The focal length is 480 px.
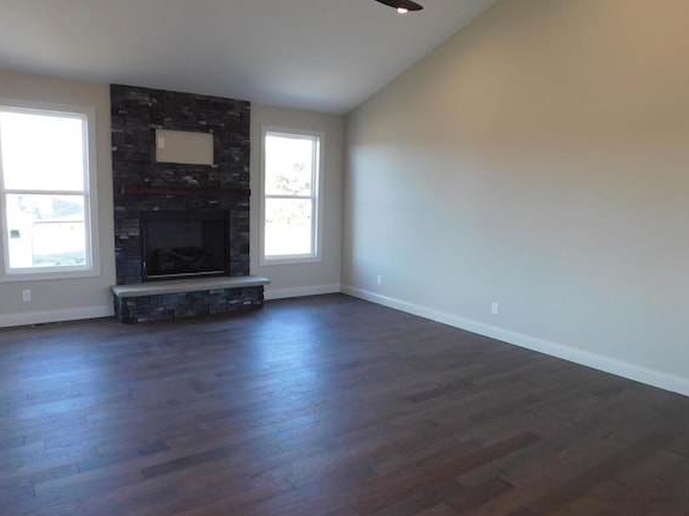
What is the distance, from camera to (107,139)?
17.4 feet

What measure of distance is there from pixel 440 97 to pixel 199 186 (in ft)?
10.1

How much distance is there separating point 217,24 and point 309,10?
864mm

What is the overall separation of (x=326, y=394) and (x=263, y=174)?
382 cm

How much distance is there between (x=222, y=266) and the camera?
6.29m

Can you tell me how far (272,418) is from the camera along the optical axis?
3.02m

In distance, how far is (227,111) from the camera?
238 inches

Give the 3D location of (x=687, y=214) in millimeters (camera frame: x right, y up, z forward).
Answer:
(2508, 315, 3521)

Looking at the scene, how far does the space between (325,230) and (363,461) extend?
478 centimetres

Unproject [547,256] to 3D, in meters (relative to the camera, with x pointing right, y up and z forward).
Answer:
(1.89, 0.01, 4.48)

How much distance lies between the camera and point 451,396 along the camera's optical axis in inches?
136

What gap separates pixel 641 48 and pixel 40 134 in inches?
223

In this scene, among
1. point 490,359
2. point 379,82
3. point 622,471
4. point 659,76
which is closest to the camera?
point 622,471

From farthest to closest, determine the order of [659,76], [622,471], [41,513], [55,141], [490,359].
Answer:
[55,141]
[490,359]
[659,76]
[622,471]
[41,513]

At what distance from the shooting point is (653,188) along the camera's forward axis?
12.1ft

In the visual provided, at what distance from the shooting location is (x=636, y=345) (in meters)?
3.87

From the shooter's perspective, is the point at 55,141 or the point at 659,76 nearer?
the point at 659,76

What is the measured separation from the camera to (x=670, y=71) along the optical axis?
3563mm

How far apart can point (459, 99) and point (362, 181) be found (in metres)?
1.94

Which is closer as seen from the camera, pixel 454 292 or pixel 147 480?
pixel 147 480

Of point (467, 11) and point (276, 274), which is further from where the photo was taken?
point (276, 274)

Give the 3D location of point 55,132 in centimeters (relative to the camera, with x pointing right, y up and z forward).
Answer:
(-309, 135, 509)

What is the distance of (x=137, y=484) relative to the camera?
228 cm
